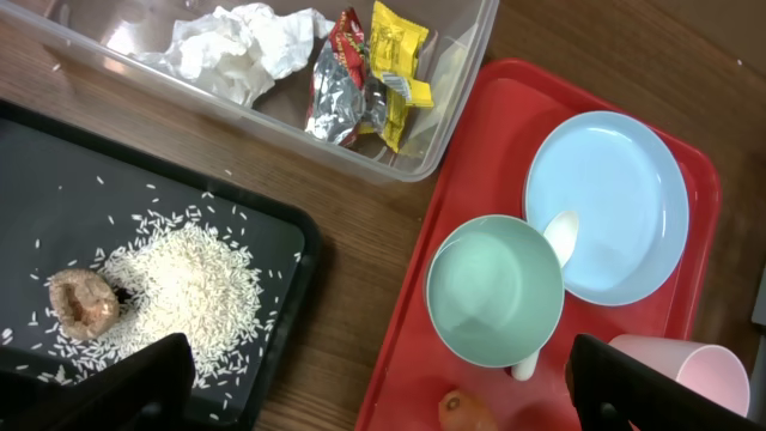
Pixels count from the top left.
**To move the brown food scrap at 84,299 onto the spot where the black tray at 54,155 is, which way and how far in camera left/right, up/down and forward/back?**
4.0 centimetres left, then 10.3 centimetres up, then 2.2 centimetres forward

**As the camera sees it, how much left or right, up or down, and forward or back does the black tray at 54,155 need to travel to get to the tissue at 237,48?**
14.3 centimetres right, then 7.0 centimetres up, then 1.9 centimetres back

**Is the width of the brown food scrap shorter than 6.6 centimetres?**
yes

